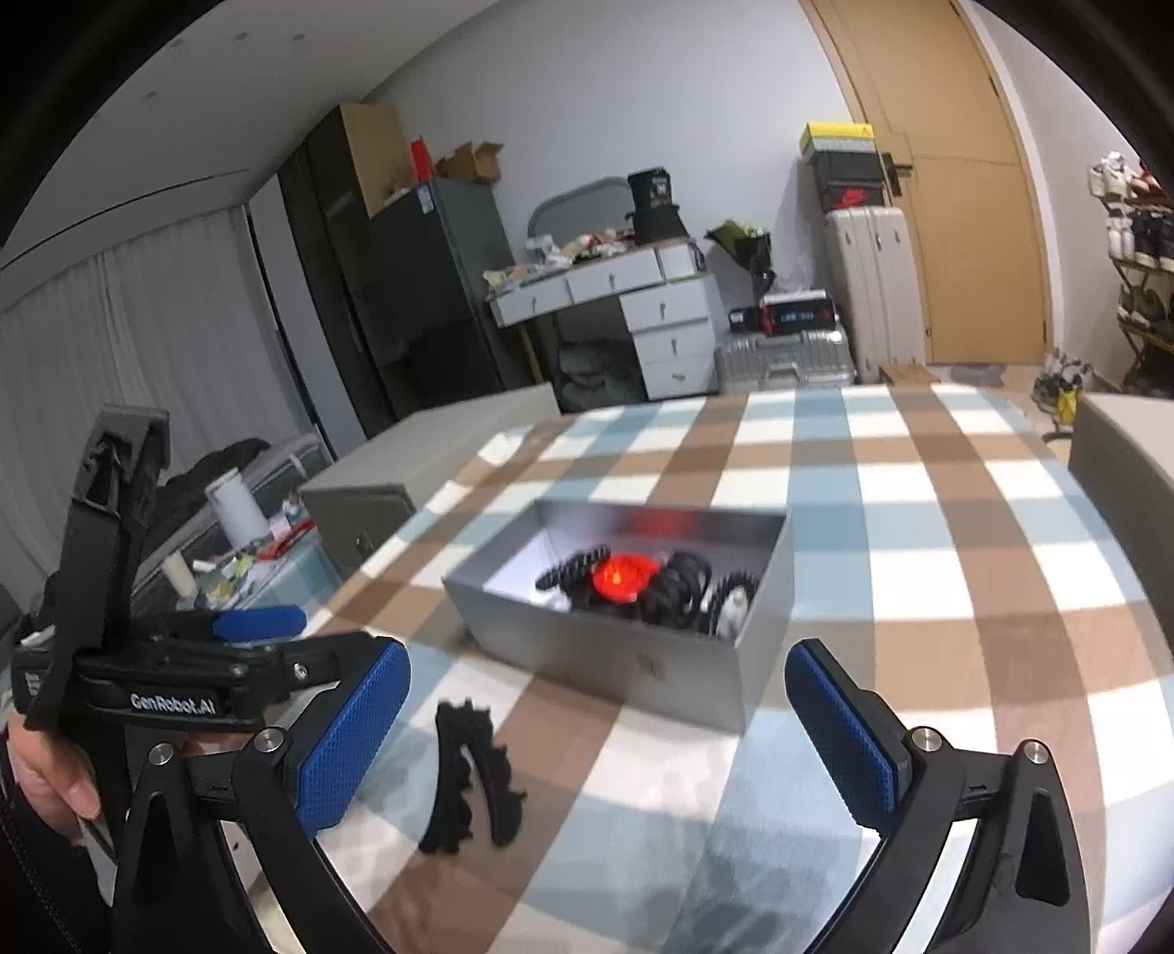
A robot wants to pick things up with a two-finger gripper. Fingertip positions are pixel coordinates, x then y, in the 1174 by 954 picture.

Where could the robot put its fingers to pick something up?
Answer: [[427, 774], [536, 763]]

